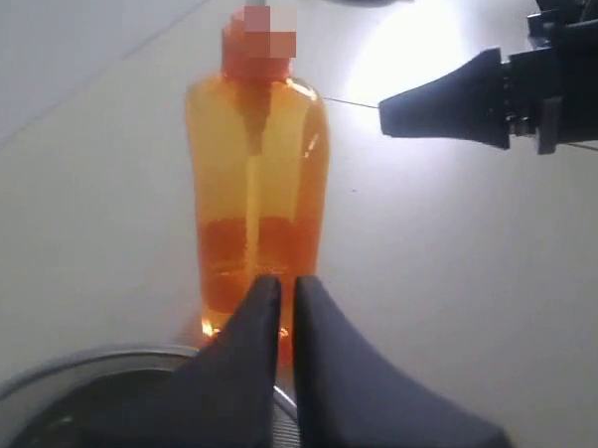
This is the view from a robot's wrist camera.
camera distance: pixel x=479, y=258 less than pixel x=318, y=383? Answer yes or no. no
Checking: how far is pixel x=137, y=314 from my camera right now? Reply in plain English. That's 39.5 centimetres.
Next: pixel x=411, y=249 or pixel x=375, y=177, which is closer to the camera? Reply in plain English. Pixel x=411, y=249 is in front.
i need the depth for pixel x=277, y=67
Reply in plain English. Estimated at 22.8 centimetres.
